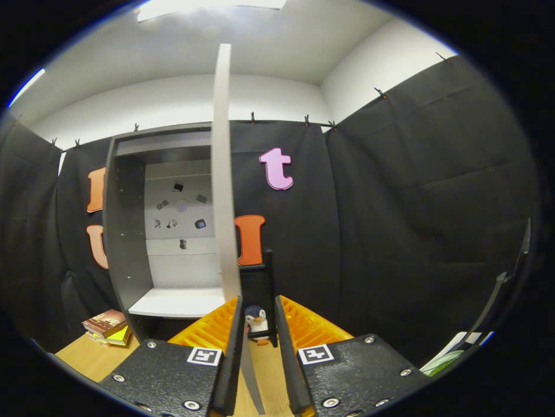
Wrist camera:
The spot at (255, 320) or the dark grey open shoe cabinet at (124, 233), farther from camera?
The spot at (255, 320).
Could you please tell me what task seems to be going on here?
Opening or closing a cabinet door
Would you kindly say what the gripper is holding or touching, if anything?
Apparently the dark door handle
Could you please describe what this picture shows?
A fisheye view shows a gripper with orange fingers in front of an open dark grey cabinet with a pale interior, surrounded by black curtains with colourful letters on them.
